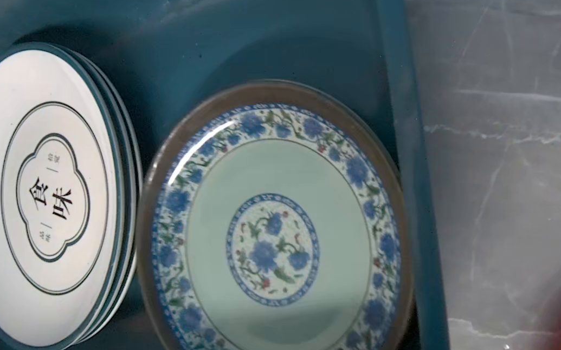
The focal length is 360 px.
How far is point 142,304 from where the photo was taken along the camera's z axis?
24.9 centimetres

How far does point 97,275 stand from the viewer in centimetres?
23.8

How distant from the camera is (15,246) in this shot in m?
0.291

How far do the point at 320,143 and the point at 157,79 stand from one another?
0.404 feet

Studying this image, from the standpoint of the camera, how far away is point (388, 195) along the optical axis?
0.153 meters

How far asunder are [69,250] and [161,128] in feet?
0.311

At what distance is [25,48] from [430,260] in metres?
0.271

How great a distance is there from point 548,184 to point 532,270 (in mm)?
35

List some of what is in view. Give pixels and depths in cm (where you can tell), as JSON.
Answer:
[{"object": "dark ring emblem", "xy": [38, 195]}, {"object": "round teal patterned plate", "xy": [276, 245], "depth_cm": 19.0}]

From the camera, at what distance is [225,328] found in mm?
203

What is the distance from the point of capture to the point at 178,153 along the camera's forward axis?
20.7 centimetres

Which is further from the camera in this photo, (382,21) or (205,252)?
(205,252)

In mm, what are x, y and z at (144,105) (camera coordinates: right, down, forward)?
(-83, -42, 248)

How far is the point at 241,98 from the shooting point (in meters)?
0.189

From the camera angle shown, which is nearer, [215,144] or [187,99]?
[215,144]

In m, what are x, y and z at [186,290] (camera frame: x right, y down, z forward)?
(-0.049, 0.060, 0.214)

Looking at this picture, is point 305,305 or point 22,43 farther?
point 22,43

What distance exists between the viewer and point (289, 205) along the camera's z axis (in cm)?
18.6
